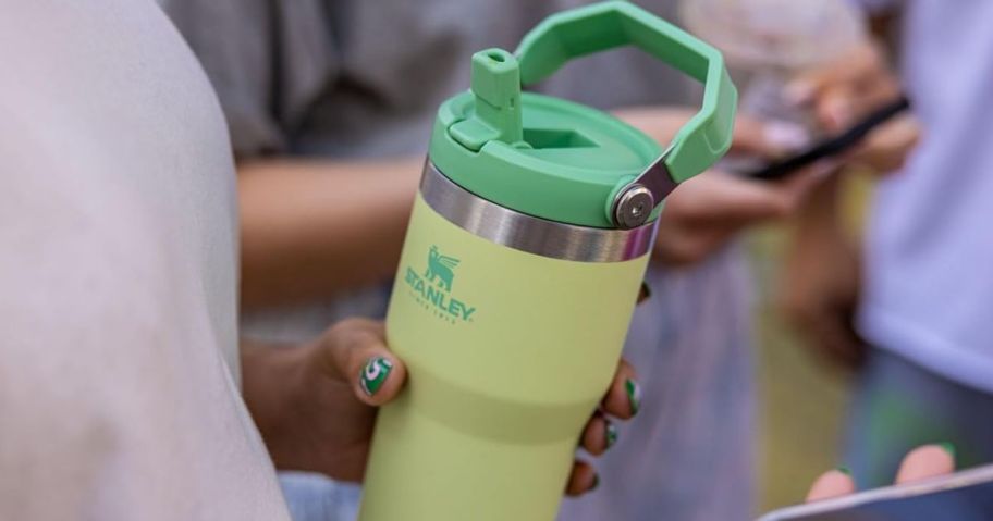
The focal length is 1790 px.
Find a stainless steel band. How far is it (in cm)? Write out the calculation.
Location: (531, 226)
Edges: (423, 196), (647, 252)
Span in pixels = √((647 - 423)² + (252 - 196)²) = 231 px
Real span ≈ 8.8 cm
Depth = focal length × real span / span in pixels = 1790 × 8.8 / 231 = 68.2 cm
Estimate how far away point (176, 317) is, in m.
0.62
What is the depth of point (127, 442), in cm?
60.2
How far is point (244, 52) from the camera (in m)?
0.99
